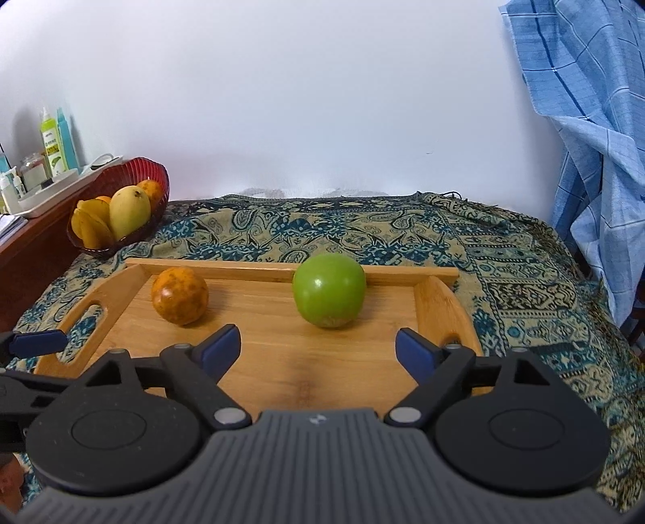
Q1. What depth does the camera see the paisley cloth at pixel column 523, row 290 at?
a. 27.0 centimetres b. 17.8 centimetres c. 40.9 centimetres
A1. a.

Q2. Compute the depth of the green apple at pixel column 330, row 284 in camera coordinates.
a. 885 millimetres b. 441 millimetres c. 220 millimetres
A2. c.

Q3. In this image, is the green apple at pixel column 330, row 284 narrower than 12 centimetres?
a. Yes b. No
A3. a.

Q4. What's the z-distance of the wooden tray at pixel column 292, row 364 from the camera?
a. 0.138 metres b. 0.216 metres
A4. b.

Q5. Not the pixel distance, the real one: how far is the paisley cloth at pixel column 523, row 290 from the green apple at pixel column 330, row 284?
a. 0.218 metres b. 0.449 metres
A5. a.

